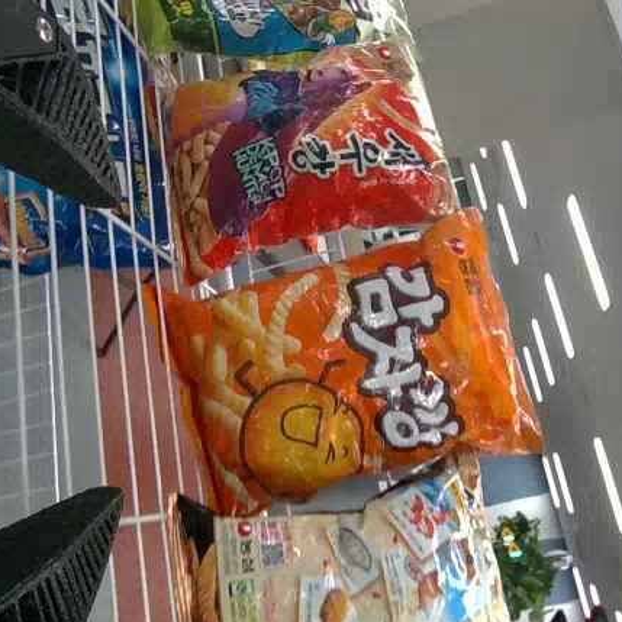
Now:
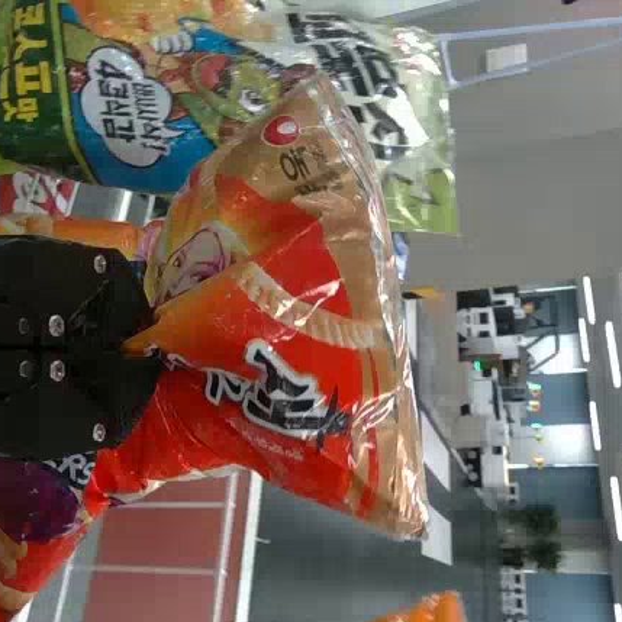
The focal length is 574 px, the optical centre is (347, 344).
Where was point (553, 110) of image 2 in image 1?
out of view
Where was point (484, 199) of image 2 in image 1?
hidden
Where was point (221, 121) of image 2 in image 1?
[289, 11]
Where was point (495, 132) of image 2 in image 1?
hidden
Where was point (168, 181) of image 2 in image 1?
[265, 51]
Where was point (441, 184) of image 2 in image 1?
[406, 39]
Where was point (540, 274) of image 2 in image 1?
hidden
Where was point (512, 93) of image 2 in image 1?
out of view
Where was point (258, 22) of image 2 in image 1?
out of view
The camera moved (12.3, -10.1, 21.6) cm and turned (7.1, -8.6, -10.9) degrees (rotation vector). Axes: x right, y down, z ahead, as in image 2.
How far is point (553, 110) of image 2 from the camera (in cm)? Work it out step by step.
In image 1: out of view, so can't triangulate
Depth by eye: about 167.3 cm
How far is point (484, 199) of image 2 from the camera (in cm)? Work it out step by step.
In image 1: hidden, so can't triangulate
Depth by eye: about 190.0 cm
